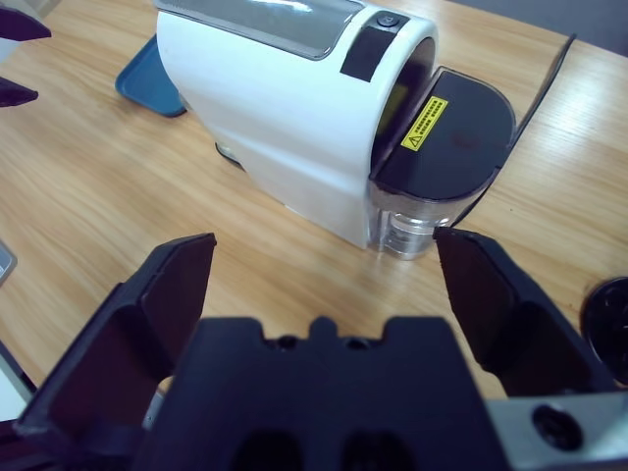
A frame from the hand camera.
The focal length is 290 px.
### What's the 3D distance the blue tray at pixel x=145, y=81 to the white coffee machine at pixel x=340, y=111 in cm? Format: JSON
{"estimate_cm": 51.4}

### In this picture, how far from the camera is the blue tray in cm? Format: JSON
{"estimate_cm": 51.1}

